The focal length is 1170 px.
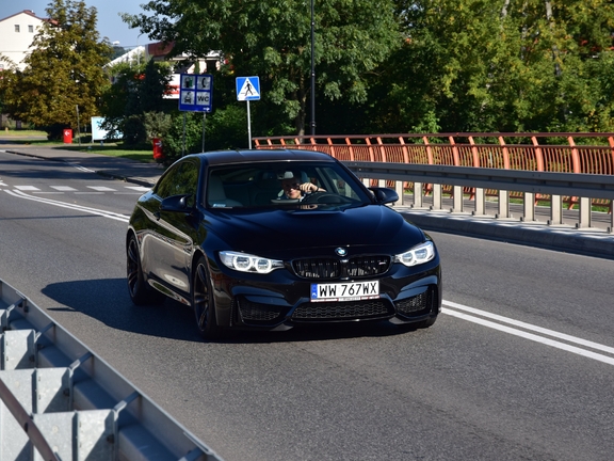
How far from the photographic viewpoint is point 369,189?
1011cm

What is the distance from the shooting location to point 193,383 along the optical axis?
283 inches

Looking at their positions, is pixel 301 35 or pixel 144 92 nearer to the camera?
pixel 301 35

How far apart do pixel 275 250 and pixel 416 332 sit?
146 centimetres

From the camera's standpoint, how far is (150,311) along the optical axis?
1031 cm

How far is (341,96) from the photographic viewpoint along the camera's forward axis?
46685 mm

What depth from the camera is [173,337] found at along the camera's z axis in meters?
8.90

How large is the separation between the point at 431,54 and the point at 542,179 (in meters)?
29.3

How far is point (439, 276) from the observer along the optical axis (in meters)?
8.65

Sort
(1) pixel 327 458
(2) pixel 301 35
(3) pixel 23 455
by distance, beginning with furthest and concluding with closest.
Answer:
(2) pixel 301 35, (1) pixel 327 458, (3) pixel 23 455

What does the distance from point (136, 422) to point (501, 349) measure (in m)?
5.05

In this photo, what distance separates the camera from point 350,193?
9656 mm

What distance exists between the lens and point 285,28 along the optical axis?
42.6 metres

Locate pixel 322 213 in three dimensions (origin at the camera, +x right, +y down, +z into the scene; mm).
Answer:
(117, -125, 8836)

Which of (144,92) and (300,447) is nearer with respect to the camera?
(300,447)

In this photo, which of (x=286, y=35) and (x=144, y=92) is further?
(x=144, y=92)

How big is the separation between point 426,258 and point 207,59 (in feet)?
143

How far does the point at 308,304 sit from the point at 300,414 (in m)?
1.90

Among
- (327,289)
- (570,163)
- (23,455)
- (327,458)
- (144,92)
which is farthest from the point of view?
(144,92)

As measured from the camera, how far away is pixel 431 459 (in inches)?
211

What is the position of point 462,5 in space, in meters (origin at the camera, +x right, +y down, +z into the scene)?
(5.94, -8.59, 44.68)

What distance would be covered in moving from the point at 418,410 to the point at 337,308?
1.93 meters

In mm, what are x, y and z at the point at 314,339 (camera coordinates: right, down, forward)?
(59, 813, 8687)
